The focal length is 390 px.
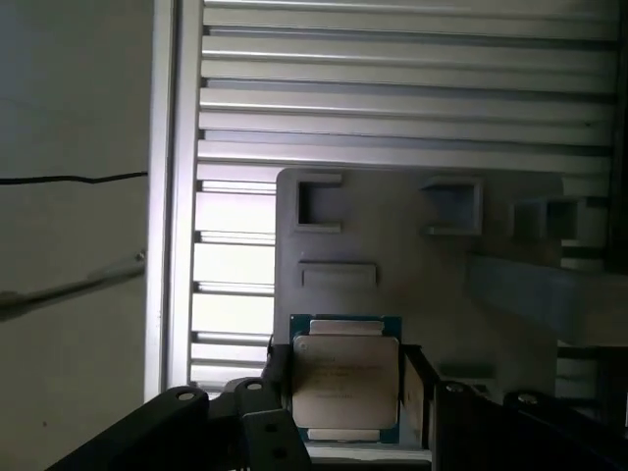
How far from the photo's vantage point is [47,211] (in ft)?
3.778

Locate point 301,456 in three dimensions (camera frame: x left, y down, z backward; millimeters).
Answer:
(3, 46, -81)

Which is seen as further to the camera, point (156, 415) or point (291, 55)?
point (291, 55)

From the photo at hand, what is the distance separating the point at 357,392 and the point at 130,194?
1156mm

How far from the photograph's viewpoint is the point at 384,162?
0.298 metres

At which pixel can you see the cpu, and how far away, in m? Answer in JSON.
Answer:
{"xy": [343, 383], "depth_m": 0.156}

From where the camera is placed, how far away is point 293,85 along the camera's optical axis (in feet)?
0.977

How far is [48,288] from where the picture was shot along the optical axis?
1.155 metres

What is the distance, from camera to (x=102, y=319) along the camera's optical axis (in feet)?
3.777

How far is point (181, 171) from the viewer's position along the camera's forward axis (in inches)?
11.85

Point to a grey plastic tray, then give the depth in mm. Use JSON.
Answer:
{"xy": [393, 244], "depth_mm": 294}

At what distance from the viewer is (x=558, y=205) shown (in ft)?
0.860

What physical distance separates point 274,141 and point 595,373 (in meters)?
0.310

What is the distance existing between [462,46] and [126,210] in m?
1.087

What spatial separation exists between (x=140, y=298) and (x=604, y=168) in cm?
115.0

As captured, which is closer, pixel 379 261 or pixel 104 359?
pixel 379 261

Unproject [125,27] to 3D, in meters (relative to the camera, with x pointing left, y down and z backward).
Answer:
(0.560, -0.626, -1.131)

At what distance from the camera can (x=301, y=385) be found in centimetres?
15.6

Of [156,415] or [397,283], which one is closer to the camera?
[156,415]
